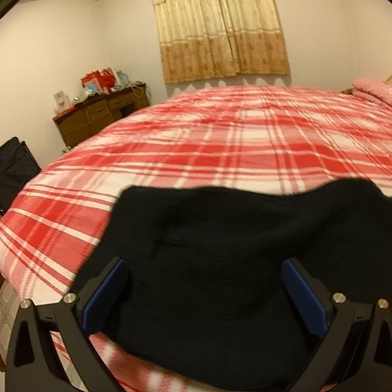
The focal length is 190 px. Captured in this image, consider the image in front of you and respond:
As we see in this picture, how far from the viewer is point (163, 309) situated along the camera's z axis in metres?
0.088

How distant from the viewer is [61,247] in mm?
142

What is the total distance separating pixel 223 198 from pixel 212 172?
0.074 meters

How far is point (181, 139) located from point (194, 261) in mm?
239

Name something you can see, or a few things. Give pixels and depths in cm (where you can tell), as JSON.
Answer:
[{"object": "black bag", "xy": [10, 169]}, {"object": "brown dresser", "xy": [100, 114], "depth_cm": 152.8}, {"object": "pink pillow", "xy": [386, 94]}]

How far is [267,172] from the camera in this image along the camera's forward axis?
187mm

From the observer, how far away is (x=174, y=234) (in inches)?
4.94

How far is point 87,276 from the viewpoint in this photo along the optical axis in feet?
0.346

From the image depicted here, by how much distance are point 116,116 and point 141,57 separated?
0.981m

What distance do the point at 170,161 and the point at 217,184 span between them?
0.084 metres

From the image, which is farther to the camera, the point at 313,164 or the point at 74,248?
the point at 313,164

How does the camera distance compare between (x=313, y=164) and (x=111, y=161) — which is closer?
(x=313, y=164)

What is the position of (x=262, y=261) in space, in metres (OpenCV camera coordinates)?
(0.040, 0.039, 0.100)

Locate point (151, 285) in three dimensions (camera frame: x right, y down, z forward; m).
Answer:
(-0.027, 0.053, 0.100)

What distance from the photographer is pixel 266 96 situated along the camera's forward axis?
24.30 inches

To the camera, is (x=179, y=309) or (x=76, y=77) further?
(x=76, y=77)

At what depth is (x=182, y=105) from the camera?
58.2 cm

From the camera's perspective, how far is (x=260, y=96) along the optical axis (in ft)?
2.013
